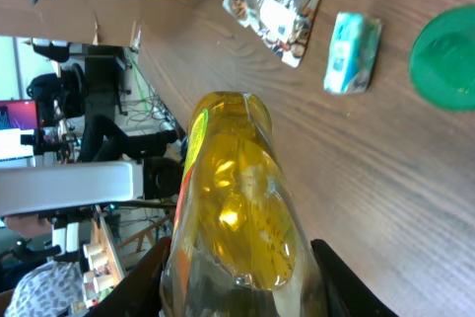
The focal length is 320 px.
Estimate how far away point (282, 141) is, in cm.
46.4
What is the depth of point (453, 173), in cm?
28.2
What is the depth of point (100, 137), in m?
2.047
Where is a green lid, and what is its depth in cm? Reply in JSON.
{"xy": [473, 55], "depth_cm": 18.9}
